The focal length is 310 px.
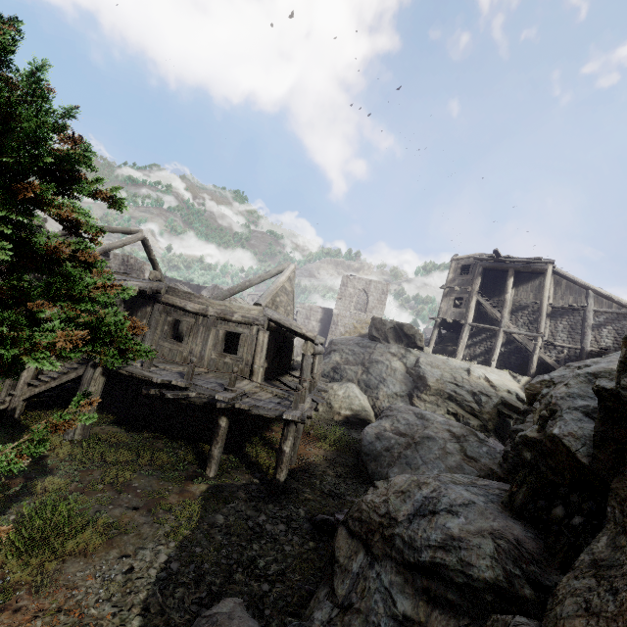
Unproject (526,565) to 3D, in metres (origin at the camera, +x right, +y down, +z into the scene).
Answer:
(2.47, 2.92, 3.63)

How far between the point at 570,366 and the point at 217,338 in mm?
11570

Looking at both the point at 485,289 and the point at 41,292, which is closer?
the point at 41,292

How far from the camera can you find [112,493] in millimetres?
8062

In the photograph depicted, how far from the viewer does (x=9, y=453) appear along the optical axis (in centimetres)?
371

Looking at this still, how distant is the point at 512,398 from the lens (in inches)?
728

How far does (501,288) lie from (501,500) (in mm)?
24791

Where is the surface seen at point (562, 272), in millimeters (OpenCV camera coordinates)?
(18876, -3078, 23734)

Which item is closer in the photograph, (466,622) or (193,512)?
(466,622)

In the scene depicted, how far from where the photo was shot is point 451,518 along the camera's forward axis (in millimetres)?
4605

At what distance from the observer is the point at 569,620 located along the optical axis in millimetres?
2393

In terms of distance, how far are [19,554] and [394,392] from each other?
58.6 feet

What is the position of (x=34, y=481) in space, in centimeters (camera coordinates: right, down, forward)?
(-682, 411, 767)

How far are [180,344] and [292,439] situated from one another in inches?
249

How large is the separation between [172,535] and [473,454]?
8.77m

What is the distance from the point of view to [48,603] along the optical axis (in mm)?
5000

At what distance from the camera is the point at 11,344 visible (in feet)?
8.17

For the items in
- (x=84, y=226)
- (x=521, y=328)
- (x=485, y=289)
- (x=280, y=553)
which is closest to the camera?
(x=84, y=226)

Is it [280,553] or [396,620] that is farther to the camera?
[280,553]

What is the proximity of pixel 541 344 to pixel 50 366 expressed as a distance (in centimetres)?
2833

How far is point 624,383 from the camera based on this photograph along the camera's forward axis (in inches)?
121

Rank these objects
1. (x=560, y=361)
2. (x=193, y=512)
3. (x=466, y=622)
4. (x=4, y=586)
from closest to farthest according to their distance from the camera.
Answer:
(x=466, y=622)
(x=4, y=586)
(x=193, y=512)
(x=560, y=361)

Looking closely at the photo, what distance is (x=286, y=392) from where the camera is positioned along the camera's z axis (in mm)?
13102
